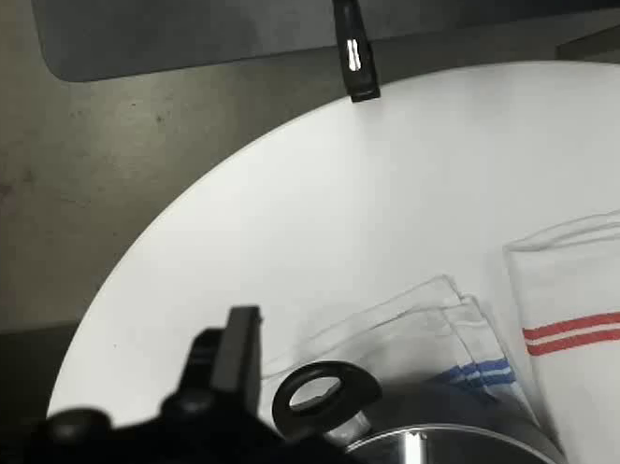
The point at <350, 166> is how far from the point at <497, 463> (m)?
My estimate is 0.261 m.
Depth estimate for the point at <497, 463>, please. Measure in m.
The depth is 0.504 m.
Compute the depth of the point at <134, 220> in camera coordinates. Measure in m.
Roughly 1.467 m from the viewpoint.
i need the depth for the point at <160, 208>
Measure in m.
The depth is 1.455 m.
Work out how much farther the point at <301, 76> lies from the camera than the point at <567, 315> does. Measure in m.
The gap is 0.795 m.
What's the depth to the point at <350, 166> (m)?
I'd say 0.575 m.
